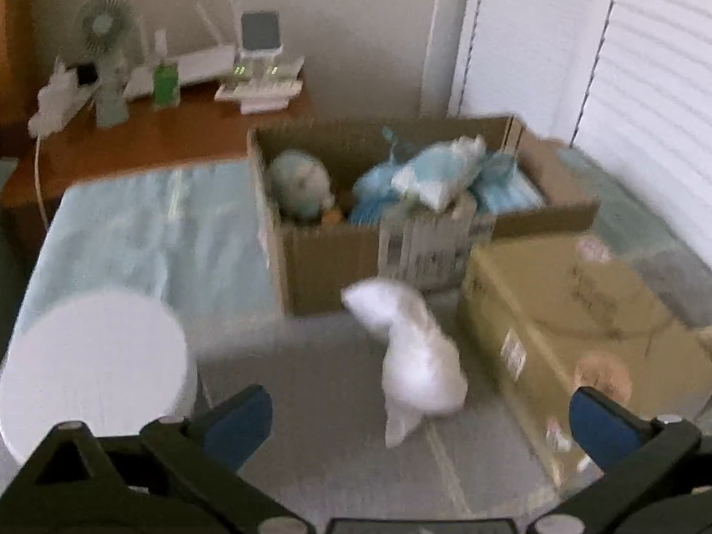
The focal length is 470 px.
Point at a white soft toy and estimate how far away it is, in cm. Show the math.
Pixel: (417, 361)
Edges: (386, 278), (428, 417)
Size in pixels = √((428 − 386)² + (417 − 278)²) = 145 px
True size ≈ 7.7 cm
Depth = focal length × true size ÷ size in pixels = 470 × 7.7 ÷ 145 = 25.0 cm
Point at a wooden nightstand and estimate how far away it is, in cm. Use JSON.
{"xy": [174, 133], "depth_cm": 57.8}
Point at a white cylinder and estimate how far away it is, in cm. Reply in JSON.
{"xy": [92, 367], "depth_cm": 15.8}
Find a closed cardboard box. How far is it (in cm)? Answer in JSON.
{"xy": [585, 335], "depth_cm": 21.9}
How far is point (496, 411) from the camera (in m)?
0.251
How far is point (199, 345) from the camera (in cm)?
25.8
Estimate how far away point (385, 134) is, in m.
0.366
